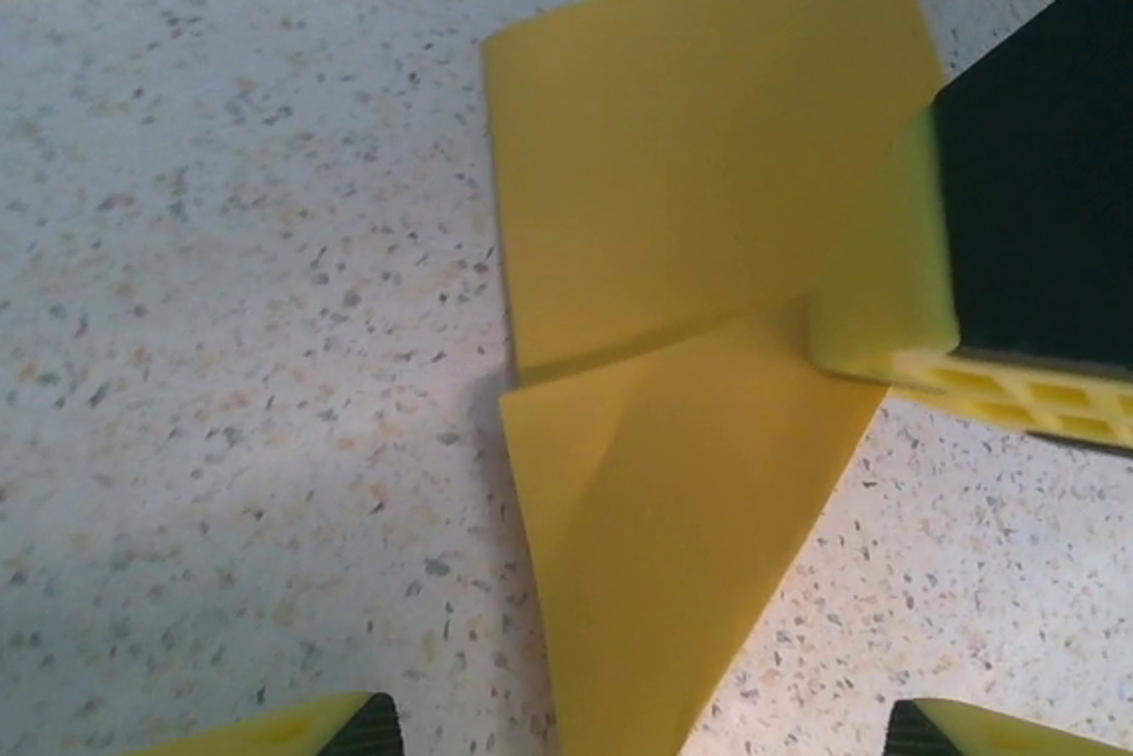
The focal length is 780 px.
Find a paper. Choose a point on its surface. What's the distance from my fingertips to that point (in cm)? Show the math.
Where the fingertips would meet: pixel (642, 734), depth ≈ 9.3 cm
Paper: pixel (693, 122), depth ≈ 19.5 cm
Forward = object depth - fingertip depth = 19.5 - 9.3 = 10.2 cm
Right of the fingertips ≈ 1.4 cm
Down from the fingertips ≈ -11.7 cm
Distance = √(forward² + right² + down²) = √(10.2² + 1.4² + (-11.7)²) = 15.6 cm
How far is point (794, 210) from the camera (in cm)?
19.2
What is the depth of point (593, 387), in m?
0.164
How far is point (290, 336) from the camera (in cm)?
15.3
